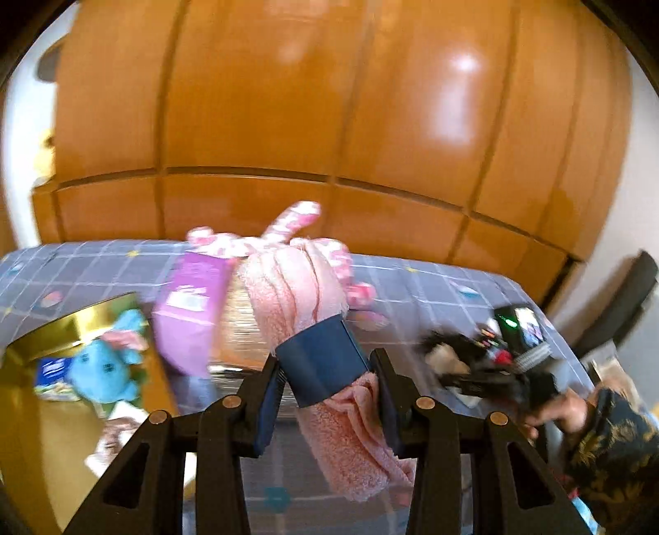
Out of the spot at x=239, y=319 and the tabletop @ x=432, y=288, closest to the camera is the spot at x=239, y=319.
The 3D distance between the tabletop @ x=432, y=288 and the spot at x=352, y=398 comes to 50.7 cm.
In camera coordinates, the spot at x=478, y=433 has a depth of 6.2 cm.
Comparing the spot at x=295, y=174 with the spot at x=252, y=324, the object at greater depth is the spot at x=295, y=174.
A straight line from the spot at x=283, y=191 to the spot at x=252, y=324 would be 38.2 cm long.
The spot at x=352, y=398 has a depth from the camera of 9.8 cm.
